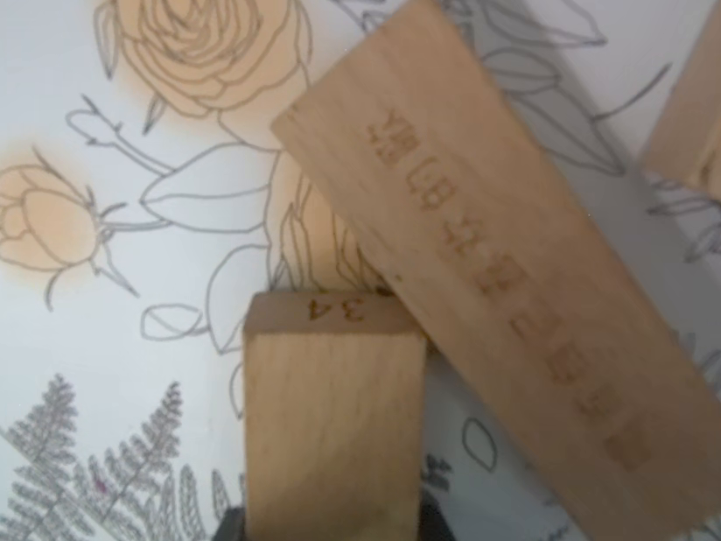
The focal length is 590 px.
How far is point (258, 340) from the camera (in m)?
0.078
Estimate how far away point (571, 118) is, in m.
0.085
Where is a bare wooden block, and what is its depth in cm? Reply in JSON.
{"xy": [405, 136], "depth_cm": 7.4}
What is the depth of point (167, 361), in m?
0.098
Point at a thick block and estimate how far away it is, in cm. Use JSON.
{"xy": [335, 350], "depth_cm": 7.8}
